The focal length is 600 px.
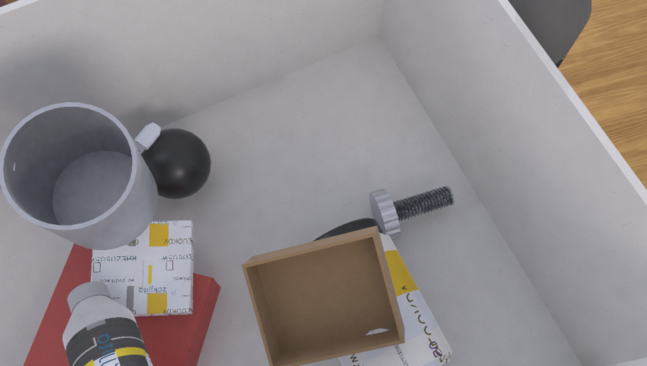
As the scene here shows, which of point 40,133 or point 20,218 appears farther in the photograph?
point 20,218

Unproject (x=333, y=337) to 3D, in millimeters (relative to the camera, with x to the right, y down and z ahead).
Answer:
(8, 119, 465)

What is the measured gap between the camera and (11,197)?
379mm

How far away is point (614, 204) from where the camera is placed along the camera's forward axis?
1.262 feet

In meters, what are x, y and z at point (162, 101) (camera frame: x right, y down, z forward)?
(-0.156, -0.078, 0.582)

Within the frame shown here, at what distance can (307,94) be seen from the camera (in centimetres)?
63.3

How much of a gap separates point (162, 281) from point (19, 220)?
0.643 feet

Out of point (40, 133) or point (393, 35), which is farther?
point (393, 35)

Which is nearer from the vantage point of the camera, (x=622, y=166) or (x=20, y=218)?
(x=622, y=166)

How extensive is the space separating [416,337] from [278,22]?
0.305m

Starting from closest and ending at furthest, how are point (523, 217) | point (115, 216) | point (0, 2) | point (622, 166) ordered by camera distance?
1. point (622, 166)
2. point (115, 216)
3. point (523, 217)
4. point (0, 2)

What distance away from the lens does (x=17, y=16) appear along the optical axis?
1.369ft

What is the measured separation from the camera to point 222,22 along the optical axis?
521mm

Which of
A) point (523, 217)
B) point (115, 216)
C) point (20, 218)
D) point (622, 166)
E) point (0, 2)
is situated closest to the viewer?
point (622, 166)

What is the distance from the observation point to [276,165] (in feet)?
1.979

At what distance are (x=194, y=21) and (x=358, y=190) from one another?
0.722 feet

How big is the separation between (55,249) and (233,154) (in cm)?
19.2

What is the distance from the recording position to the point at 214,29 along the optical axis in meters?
0.524

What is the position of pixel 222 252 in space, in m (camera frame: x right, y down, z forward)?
(-0.096, 0.066, 0.570)

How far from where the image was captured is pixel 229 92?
0.622 m

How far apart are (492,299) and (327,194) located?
18.3cm

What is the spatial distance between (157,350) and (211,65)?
26.0 cm

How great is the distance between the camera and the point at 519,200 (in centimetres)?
50.8
